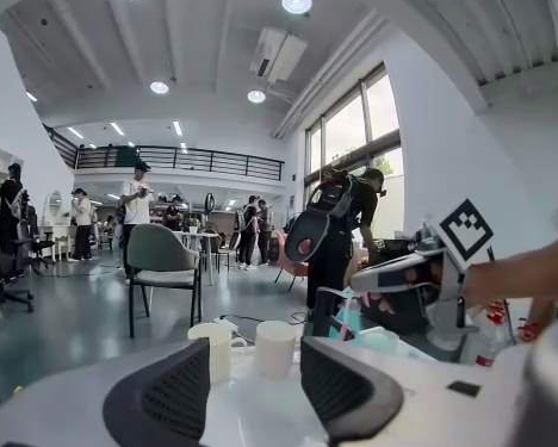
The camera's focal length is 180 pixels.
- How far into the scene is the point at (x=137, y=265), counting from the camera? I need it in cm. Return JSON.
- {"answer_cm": 84.5}
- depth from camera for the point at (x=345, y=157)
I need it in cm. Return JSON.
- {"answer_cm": 404.0}
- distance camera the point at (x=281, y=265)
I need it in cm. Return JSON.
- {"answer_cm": 282.7}
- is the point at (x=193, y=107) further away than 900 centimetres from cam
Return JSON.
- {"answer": false}
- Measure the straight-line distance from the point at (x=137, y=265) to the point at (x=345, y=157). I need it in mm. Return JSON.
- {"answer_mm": 4328}
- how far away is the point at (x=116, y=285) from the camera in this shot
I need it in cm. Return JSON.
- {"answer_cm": 166.5}
